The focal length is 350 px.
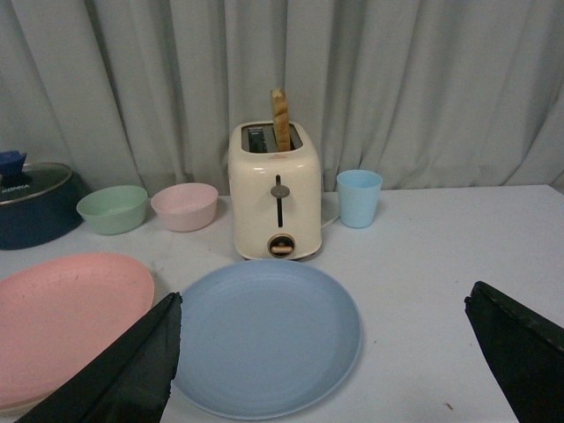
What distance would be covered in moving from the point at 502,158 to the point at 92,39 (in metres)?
0.777

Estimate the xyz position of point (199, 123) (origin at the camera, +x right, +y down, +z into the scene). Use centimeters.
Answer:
(-14.8, -16.4, 62.4)

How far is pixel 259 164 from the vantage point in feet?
1.502

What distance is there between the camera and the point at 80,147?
0.643 m

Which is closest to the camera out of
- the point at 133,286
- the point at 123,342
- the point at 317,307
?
the point at 123,342

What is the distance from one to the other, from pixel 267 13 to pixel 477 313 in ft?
1.857

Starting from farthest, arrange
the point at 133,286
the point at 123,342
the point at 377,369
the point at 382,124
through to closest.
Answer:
the point at 382,124, the point at 133,286, the point at 377,369, the point at 123,342

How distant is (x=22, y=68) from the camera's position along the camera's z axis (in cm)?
57.1

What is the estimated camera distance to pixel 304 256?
0.530 meters

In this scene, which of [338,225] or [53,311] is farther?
[338,225]

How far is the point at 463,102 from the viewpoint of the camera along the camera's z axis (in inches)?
24.70

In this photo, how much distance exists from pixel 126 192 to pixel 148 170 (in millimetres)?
60

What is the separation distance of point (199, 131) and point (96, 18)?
23.0 centimetres

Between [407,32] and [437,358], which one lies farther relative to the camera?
[407,32]

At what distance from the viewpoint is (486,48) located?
1.890 feet

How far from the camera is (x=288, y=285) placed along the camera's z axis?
48.8cm

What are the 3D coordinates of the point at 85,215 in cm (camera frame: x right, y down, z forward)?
(-33.5, -0.1, 59.0)

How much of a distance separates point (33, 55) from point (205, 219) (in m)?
0.374

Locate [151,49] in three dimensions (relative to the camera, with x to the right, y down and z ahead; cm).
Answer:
(-20.7, -26.2, 54.9)

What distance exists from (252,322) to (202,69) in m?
0.410

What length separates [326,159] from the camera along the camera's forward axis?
0.683 metres

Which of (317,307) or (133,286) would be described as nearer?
(317,307)

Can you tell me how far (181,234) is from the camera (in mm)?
616
